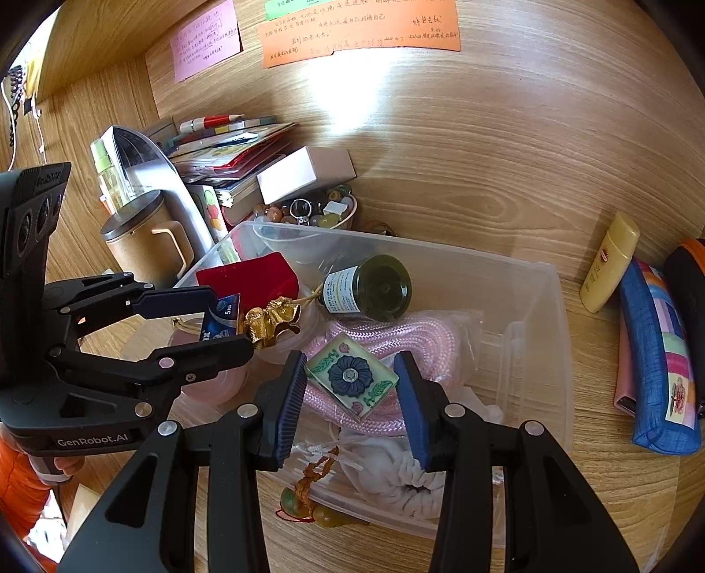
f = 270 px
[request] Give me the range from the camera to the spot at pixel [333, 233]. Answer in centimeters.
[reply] Around 19.8 cm.
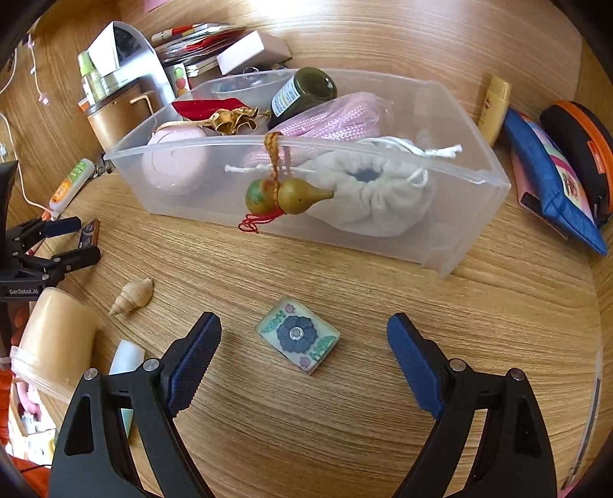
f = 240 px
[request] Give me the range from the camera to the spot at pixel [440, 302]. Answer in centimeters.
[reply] Around 12.2 cm.
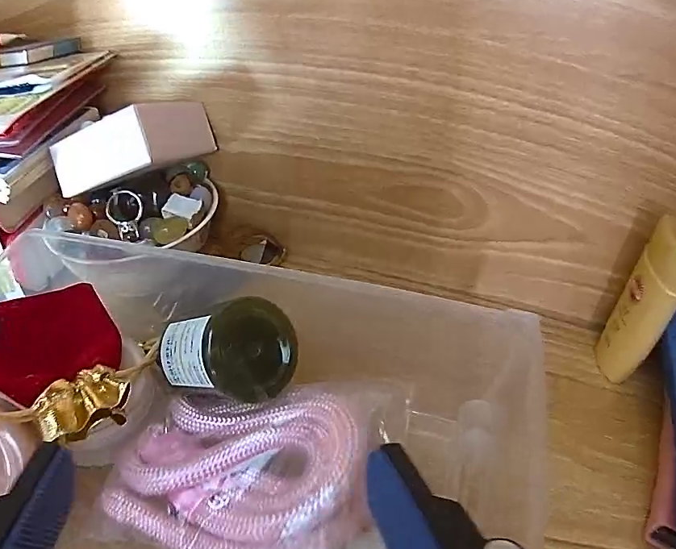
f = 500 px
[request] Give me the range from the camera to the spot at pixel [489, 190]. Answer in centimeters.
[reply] Around 28.8 cm.
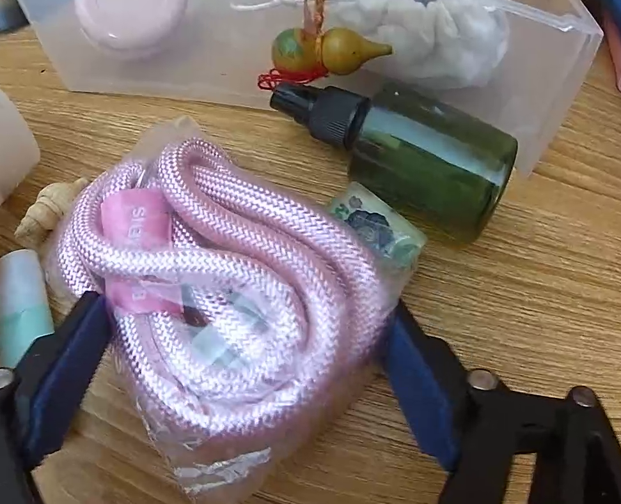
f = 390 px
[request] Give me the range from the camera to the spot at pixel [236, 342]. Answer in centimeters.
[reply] Around 9.4 cm.
